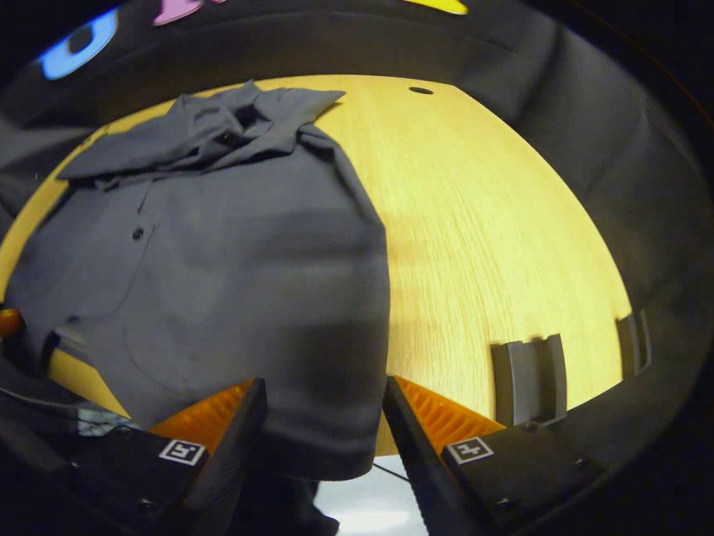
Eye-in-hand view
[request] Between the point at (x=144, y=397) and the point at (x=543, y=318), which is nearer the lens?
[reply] point at (x=144, y=397)
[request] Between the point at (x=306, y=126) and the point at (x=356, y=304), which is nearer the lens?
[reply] point at (x=356, y=304)
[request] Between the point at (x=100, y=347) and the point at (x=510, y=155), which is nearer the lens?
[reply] point at (x=100, y=347)
